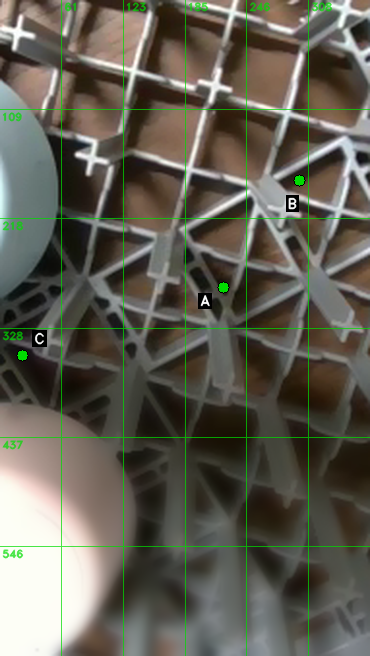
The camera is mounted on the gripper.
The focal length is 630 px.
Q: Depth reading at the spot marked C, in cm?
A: About 35.9 centimeters
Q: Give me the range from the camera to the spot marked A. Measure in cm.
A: About 34.2 centimeters
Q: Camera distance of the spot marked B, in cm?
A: About 32.5 centimeters
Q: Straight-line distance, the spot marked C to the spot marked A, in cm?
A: About 12.0 centimeters
